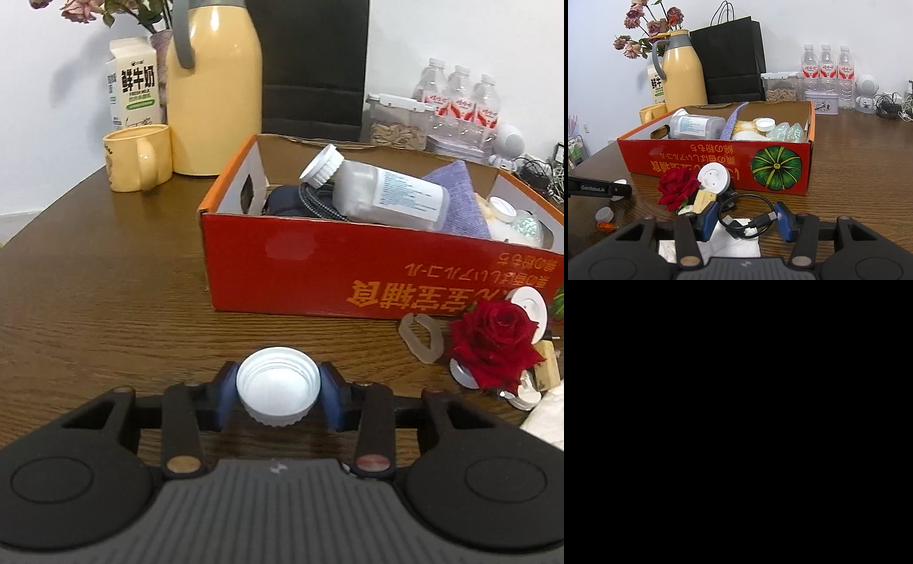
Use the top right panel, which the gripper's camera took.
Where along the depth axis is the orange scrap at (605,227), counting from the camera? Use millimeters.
About 175 millimeters.
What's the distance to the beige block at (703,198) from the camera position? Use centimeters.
The depth is 19.1 centimeters.
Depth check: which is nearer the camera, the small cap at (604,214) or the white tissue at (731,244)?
The white tissue, by the look of it.
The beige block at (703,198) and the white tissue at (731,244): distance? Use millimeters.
That's roughly 62 millimeters.
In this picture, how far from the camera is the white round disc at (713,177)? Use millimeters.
About 219 millimeters.
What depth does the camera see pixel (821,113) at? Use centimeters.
The depth is 53.6 centimeters.
